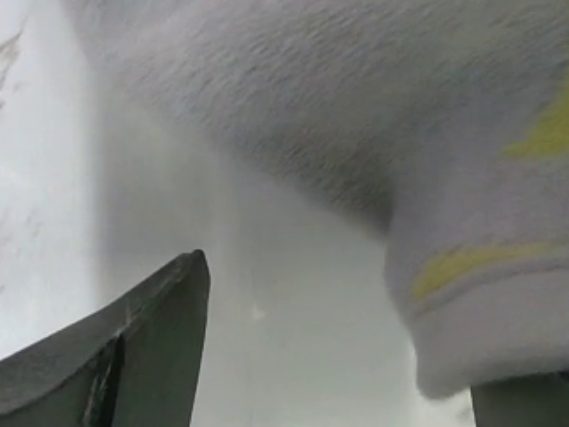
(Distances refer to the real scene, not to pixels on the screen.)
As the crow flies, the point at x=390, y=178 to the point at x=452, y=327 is 3.5 cm.
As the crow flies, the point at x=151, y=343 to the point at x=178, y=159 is 6.1 cm.
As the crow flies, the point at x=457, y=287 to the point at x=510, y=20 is 4.4 cm.
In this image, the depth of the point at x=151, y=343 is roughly 10.9 cm.
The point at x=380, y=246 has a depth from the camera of 16.9 cm.
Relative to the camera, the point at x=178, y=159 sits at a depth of 16.0 cm.
